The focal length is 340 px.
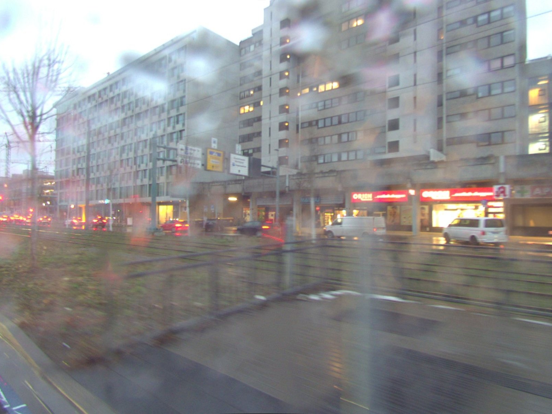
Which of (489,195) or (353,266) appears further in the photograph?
(489,195)

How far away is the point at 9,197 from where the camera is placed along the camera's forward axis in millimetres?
48294

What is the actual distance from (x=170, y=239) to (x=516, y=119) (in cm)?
3862

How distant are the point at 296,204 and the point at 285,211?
34.9 feet

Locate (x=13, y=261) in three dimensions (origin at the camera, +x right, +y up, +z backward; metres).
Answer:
(-7.79, -1.57, -9.95)

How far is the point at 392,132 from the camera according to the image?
44.6 meters

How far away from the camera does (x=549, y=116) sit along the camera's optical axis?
43.0 m

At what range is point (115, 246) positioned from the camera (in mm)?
15723

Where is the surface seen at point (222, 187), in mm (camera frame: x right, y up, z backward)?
(-7698, 2659, -49042)

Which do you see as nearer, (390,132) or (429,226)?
(429,226)

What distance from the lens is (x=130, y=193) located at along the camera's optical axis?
6818 centimetres

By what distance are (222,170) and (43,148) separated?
2188 centimetres

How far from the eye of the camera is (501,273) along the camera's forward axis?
961 cm

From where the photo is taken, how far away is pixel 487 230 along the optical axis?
2337 centimetres

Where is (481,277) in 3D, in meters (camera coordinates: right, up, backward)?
(5.14, -1.72, -8.81)

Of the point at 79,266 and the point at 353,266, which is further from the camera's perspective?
the point at 353,266

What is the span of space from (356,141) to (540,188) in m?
25.4

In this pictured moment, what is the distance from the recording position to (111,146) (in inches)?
2903

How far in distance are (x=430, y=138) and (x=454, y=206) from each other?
8.48 m

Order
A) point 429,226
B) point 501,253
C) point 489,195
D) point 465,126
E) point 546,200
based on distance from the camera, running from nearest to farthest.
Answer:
point 501,253, point 489,195, point 546,200, point 429,226, point 465,126

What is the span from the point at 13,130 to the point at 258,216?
4589cm

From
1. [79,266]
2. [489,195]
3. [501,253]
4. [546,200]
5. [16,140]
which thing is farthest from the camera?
[546,200]

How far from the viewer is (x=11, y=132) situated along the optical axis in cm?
818
